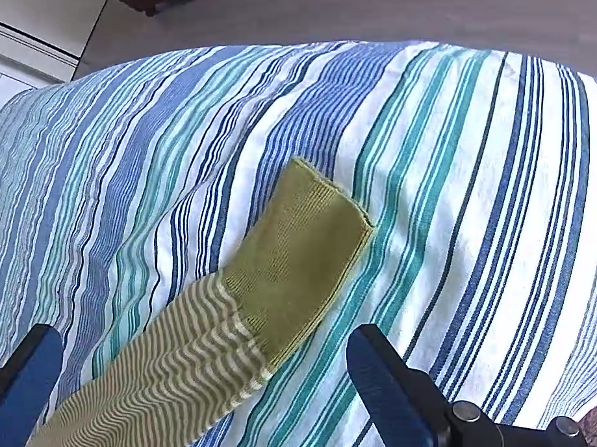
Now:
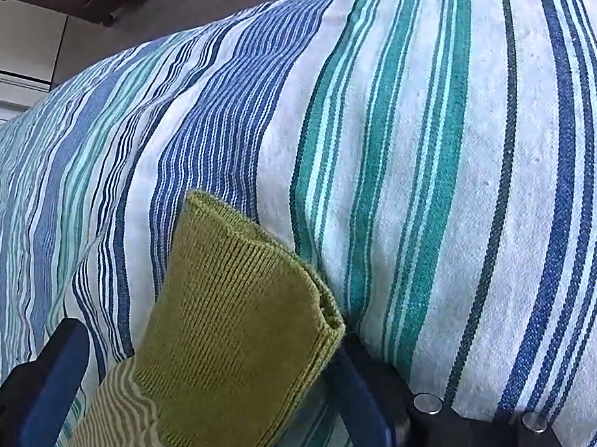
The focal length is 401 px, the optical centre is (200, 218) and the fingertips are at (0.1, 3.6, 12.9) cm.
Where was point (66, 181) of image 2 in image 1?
[158, 143]
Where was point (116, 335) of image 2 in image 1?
[206, 256]
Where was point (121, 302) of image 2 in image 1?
[218, 230]
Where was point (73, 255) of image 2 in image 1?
[162, 199]
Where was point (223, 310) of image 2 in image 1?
[304, 228]
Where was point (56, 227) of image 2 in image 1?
[140, 178]
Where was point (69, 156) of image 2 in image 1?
[158, 124]
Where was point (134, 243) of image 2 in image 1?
[240, 189]
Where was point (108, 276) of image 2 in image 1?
[211, 210]
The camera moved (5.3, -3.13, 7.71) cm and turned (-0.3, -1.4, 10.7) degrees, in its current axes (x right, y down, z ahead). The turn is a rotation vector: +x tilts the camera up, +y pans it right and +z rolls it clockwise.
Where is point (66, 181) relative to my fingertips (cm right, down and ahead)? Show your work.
In image 1: (158, 143)
Lens distortion: small
Corrected for the turn = (158, 143) rotated by (0.3, 1.4, -10.7) degrees = (154, 149)
Disparity in x = 154 − 66 = 88 px
Pixels from centre = 154 − 200 = -46 px
Depth = (focal length × move right − pixels from centre × move ahead) ÷ disparity = (401 × 5.3 − (-46) × 7.71) ÷ 88 = (2125.3 − (-354.66)) ÷ 88 = 2479.96 ÷ 88 = 28.2 cm
Right of the camera ≈ -9.8 cm
Down from the camera ≈ -2.7 cm
Offset = (right, down, depth) − fingertips = (-9.8, -2.7, 28.2) − (0.1, 3.6, 12.9) = (-9.9, -6.3, 15.3) cm
Between the fingers? no
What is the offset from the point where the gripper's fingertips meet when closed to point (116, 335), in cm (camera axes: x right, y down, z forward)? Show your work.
In image 1: (206, 256)
Lens distortion: small
Corrected for the turn = (206, 256) rotated by (0.3, 1.4, -10.7) degrees = (223, 251)
Disparity in x = 223 − 116 = 107 px
Pixels from centre = 223 − 200 = 23 px
Depth = (focal length × move right − pixels from centre × move ahead) ÷ disparity = (401 × 5.3 − 23 × 7.71) ÷ 107 = (2125.3 − 177.33) ÷ 107 = 1947.97 ÷ 107 = 18.2 cm
Right of the camera ≈ -4.0 cm
Down from the camera ≈ 5.6 cm
Offset = (right, down, depth) − fingertips = (-4.0, 5.6, 18.2) − (0.1, 3.6, 12.9) = (-4.1, 2.0, 5.3) cm
Between the fingers? no
